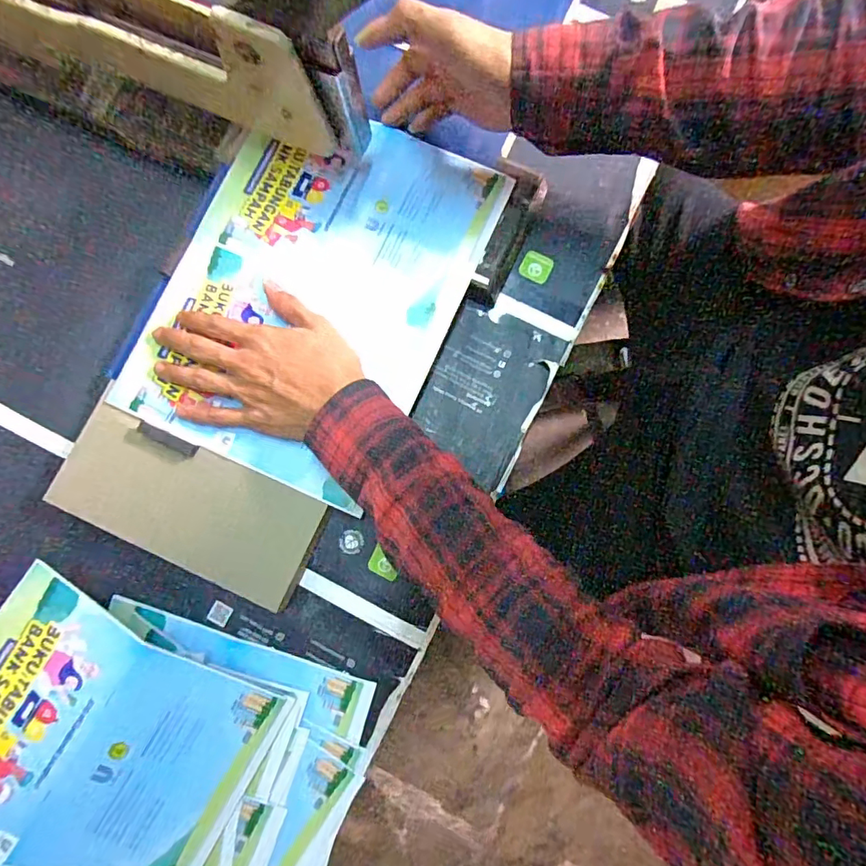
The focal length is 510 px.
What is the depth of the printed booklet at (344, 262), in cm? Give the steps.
Opposite edges: (391, 127), (228, 460)
True size ≈ 30.2 cm
Apparent size = √((391 - 228)² + (460 - 127)²) = 371 px
Distance = focal length · true size / apparent size = 510 · 30.2 / 371 = 41.5 cm
